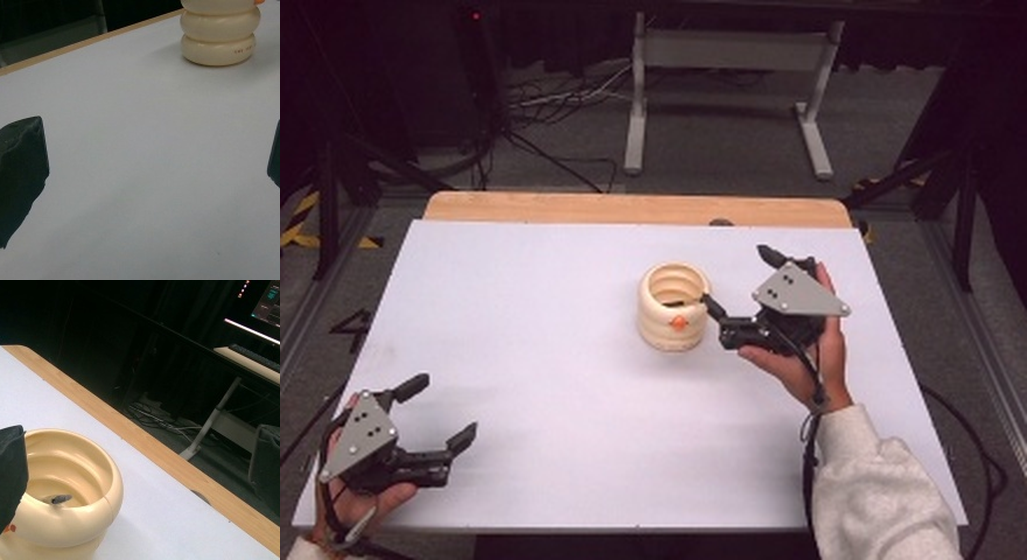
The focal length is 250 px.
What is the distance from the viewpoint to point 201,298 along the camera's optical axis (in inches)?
74.35

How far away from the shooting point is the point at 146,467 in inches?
15.38

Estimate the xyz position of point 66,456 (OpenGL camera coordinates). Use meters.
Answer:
(-0.068, -0.034, -0.231)

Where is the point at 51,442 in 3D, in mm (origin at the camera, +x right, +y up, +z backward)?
(-78, -20, -218)

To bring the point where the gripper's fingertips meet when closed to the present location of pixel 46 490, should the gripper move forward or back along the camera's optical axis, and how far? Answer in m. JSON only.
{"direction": "forward", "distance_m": 0.129}

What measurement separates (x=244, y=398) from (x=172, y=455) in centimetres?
135.4

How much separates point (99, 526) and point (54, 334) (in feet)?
5.064

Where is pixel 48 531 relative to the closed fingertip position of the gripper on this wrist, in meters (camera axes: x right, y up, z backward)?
(-0.054, -0.062, -0.037)

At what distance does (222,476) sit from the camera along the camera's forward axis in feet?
6.045

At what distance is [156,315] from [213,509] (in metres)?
1.459

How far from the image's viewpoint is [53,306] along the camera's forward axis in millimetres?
1353

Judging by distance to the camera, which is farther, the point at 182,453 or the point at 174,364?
the point at 174,364

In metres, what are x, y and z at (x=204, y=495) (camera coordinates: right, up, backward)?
(0.104, -0.123, -0.427)

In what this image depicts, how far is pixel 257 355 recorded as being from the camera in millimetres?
1397

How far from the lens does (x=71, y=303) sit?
150.4cm

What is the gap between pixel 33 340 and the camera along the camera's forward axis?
1.396 m

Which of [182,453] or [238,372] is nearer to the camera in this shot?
[238,372]

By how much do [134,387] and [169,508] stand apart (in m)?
1.535

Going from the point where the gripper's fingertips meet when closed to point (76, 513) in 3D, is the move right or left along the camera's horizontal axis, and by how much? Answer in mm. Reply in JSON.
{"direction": "left", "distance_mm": 38}

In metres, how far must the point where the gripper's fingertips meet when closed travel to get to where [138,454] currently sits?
0.301

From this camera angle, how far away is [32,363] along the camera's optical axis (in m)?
0.562

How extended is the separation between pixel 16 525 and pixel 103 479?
86 millimetres

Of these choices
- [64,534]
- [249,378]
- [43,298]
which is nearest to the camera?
[64,534]

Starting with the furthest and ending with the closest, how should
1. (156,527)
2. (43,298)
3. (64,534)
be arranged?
(43,298) > (156,527) > (64,534)

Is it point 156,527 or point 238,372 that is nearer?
point 156,527

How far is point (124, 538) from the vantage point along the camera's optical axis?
273 mm

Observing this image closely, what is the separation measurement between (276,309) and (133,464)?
1.436 metres
